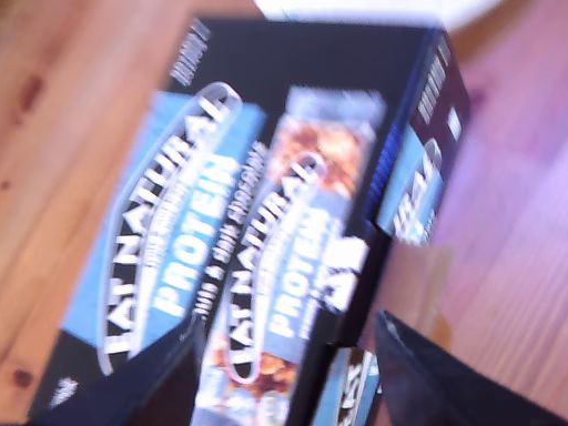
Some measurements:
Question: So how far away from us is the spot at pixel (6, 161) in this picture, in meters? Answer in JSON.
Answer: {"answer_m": 0.464}

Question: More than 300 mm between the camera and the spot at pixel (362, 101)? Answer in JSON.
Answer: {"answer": false}

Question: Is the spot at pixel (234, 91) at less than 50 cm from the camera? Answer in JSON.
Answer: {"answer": true}

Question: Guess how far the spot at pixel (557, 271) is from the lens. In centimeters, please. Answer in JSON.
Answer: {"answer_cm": 24.4}

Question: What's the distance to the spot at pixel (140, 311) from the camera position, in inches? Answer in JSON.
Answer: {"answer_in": 9.2}

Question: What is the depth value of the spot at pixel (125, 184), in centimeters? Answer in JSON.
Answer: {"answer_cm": 26.2}

